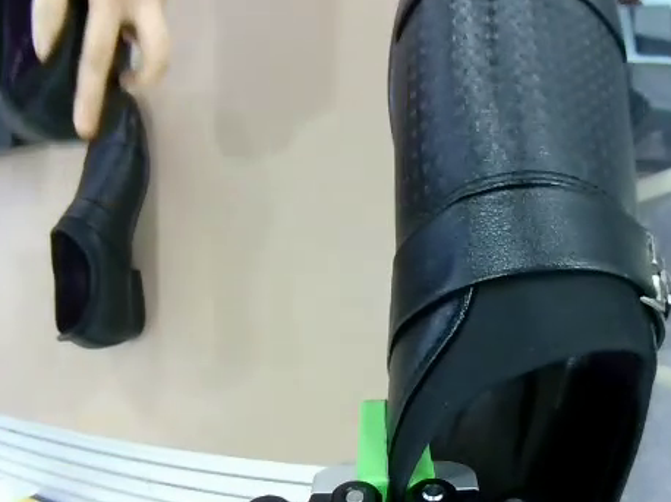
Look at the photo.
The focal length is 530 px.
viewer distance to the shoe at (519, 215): 11 centimeters
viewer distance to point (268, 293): 51 centimeters
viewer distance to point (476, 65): 13 centimeters
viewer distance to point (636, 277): 10 centimeters
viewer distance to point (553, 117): 12 centimeters
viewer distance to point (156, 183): 55 centimeters
